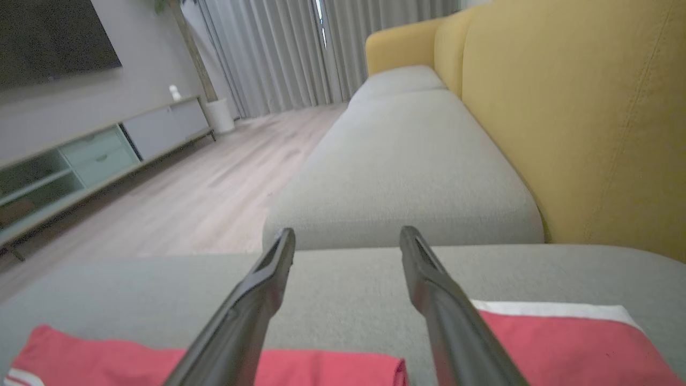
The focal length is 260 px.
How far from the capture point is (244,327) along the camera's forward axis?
68 millimetres

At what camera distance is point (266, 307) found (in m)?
0.079

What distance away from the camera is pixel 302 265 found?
1.228 feet

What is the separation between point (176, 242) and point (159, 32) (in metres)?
2.696

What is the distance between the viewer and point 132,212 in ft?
5.475

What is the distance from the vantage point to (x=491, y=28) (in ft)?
2.620

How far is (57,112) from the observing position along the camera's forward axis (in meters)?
1.806

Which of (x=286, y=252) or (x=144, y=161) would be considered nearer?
(x=286, y=252)

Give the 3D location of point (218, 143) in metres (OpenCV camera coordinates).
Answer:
(-1.325, -0.747, 2.792)

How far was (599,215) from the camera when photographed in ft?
1.242

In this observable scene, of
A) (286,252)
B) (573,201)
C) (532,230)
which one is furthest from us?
(532,230)

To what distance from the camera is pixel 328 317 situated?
27.8cm

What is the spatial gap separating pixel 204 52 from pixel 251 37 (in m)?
0.602

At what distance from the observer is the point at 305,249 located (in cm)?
53.5

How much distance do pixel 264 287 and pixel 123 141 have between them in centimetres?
256.6

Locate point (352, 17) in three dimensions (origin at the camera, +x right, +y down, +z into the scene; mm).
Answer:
(100, -2247, 2967)

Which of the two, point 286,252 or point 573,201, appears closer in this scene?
point 286,252

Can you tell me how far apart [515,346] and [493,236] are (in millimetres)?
304

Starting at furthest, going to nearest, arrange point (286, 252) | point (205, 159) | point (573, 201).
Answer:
point (205, 159)
point (573, 201)
point (286, 252)

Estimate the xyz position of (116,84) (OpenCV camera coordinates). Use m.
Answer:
(-1.987, -1.136, 2.225)

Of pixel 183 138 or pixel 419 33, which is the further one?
pixel 183 138

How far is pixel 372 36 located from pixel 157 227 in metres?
2.347

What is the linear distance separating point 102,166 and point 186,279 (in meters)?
2.087
